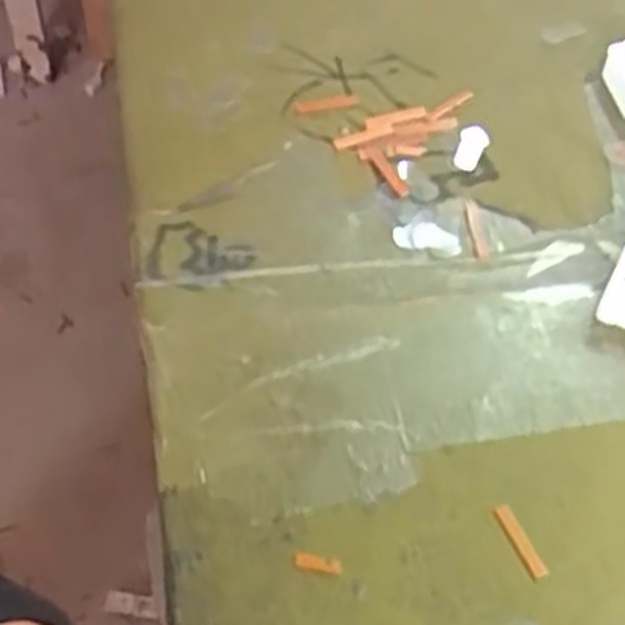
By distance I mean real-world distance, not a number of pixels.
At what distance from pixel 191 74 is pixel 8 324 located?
0.922 m

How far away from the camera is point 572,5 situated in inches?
15.27

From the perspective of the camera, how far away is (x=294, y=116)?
0.341m

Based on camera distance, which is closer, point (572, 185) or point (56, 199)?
point (572, 185)

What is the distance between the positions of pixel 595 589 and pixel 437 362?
0.254ft

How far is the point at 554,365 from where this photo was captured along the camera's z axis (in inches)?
11.52

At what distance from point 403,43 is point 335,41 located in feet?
0.081

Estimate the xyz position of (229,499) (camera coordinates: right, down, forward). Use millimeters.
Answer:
(-22, 50, 266)

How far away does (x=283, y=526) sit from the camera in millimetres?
261

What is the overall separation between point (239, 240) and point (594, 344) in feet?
0.370

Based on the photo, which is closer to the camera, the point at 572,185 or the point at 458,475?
the point at 458,475

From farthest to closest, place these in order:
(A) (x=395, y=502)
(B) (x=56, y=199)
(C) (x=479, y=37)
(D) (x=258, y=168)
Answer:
1. (B) (x=56, y=199)
2. (C) (x=479, y=37)
3. (D) (x=258, y=168)
4. (A) (x=395, y=502)

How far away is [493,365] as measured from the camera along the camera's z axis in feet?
0.956

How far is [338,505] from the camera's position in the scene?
0.874 feet

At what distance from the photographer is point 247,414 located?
10.94 inches

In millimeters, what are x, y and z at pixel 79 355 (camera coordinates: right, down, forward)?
(-273, 51, 1177)

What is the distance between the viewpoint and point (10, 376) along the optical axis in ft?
3.831

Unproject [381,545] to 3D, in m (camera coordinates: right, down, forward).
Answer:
(0.018, 0.061, 0.259)

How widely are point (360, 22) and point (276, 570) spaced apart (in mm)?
210

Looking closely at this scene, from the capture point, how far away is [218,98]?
0.344 m

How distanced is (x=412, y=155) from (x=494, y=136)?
31 mm

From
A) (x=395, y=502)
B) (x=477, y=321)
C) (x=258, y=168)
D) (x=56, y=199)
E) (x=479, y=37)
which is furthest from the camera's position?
(x=56, y=199)

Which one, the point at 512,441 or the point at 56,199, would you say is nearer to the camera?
the point at 512,441
